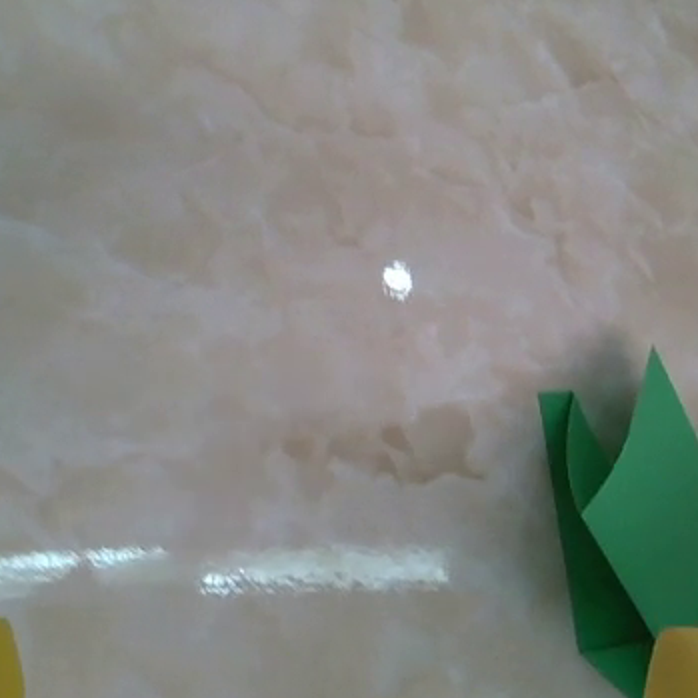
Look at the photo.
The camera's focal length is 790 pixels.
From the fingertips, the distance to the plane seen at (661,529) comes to 0.23 m.
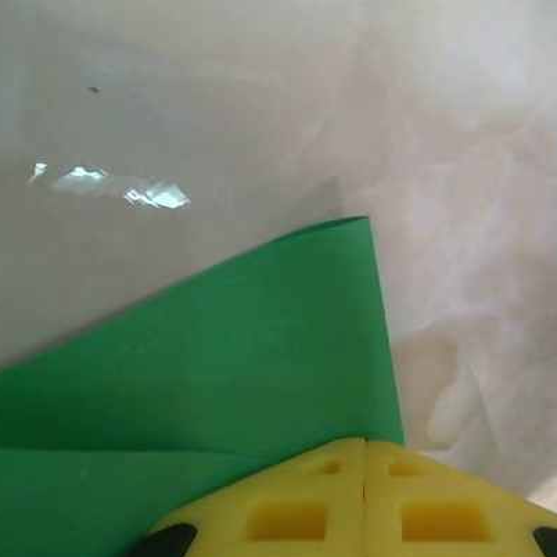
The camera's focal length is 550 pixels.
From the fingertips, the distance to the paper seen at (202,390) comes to 0.04 m.
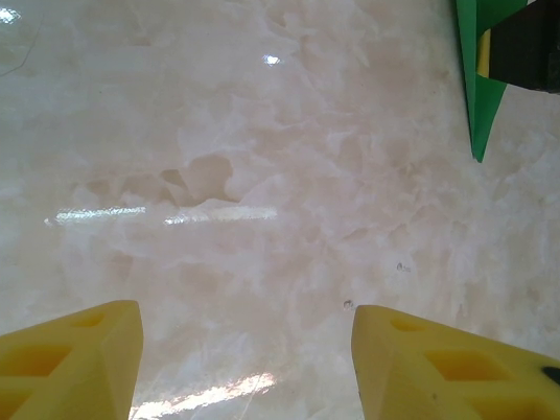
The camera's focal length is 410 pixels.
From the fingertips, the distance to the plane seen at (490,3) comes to 0.32 m.
